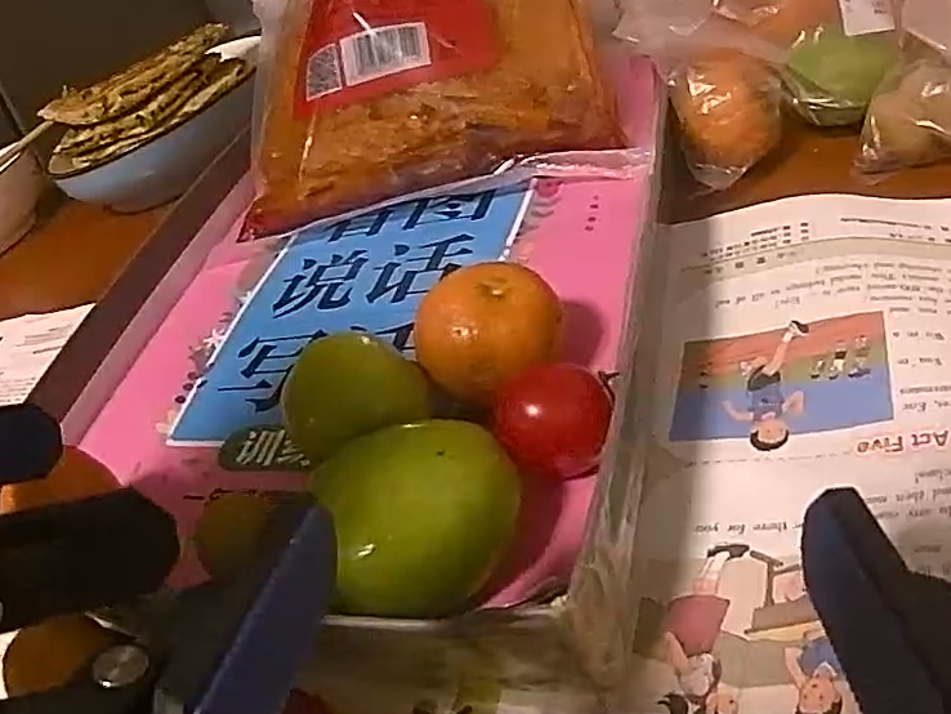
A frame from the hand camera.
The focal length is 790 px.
Question: What's the actual width across the red tomato at pixel <550, 414>? Round it. Don't use digits.
Answer: one inch

Question: Depth estimate for the green fruit at pixel <349, 384>, please. Round it. Don't use digits.
Answer: eight inches

Question: What is the true 3D distance from the red tomato at pixel <550, 414> to the green fruit at pixel <349, 384>? Round it. Don't use digits.
Answer: two inches

